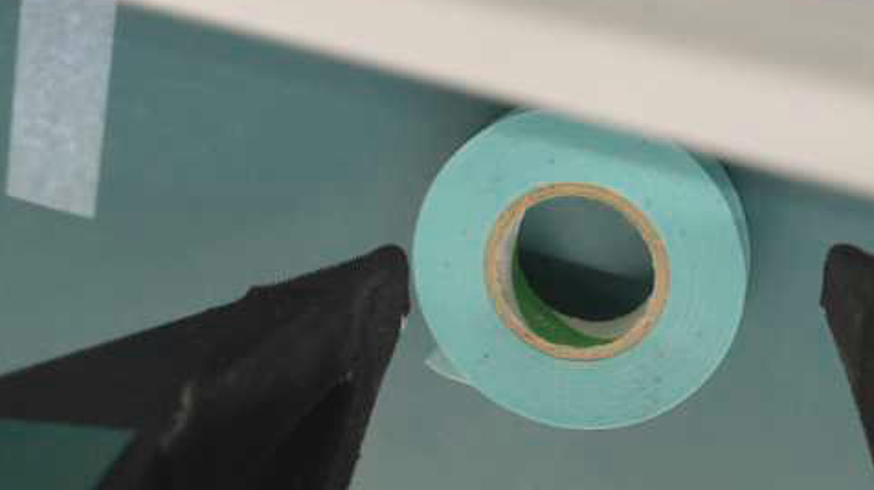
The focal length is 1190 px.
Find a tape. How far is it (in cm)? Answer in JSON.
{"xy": [566, 371], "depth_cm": 19.1}
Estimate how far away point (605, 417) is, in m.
0.191
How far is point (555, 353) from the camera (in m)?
0.191
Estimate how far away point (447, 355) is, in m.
0.195
